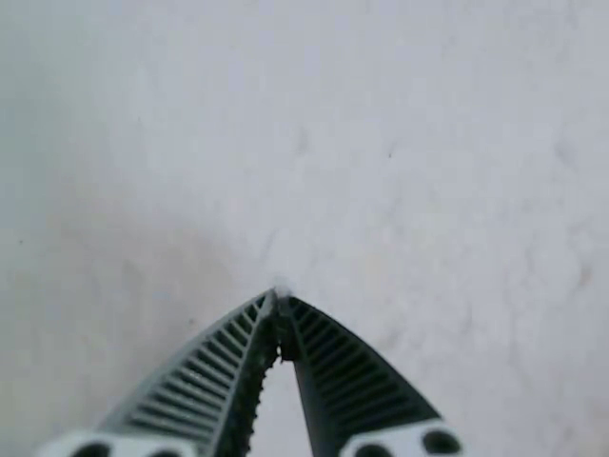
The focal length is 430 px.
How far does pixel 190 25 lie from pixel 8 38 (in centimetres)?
8.0

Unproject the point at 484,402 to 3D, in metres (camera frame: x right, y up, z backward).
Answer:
(0.067, -0.064, -0.160)

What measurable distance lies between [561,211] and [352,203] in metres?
0.09

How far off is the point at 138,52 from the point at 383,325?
153mm

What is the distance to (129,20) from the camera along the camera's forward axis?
189mm

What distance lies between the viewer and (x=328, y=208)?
0.17 meters

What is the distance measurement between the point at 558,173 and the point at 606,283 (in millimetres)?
48

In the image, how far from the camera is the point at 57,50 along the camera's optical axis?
0.18 metres

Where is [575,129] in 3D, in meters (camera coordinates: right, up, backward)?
(0.115, 0.042, -0.183)

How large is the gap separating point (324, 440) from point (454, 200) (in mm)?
120

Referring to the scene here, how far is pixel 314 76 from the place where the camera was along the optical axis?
0.608 ft

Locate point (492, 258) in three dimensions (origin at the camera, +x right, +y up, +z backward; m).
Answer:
(0.075, -0.012, -0.171)

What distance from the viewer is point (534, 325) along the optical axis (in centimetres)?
16.6

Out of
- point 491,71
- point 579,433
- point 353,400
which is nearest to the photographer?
point 353,400

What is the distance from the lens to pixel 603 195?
178 millimetres

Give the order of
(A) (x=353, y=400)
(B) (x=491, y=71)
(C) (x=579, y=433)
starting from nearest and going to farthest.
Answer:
(A) (x=353, y=400)
(C) (x=579, y=433)
(B) (x=491, y=71)

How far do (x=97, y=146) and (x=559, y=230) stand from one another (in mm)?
191

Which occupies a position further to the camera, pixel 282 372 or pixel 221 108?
pixel 221 108

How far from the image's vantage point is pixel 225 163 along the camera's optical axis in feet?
0.58

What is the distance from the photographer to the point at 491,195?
0.18 m

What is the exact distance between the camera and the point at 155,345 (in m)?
0.16

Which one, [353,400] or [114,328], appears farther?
[114,328]

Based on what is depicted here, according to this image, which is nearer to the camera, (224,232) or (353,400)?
(353,400)
